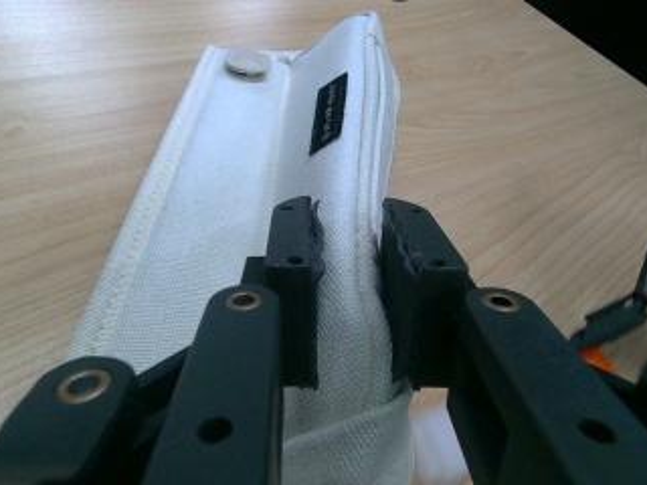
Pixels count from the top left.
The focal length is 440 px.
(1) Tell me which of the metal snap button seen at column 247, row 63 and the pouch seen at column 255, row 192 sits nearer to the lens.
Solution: the pouch
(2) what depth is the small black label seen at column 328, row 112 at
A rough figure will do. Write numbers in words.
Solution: seventeen centimetres
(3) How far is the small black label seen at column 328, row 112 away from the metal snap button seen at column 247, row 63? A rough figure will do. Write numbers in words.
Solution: eleven centimetres
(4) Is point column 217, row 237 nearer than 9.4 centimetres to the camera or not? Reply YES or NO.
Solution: NO
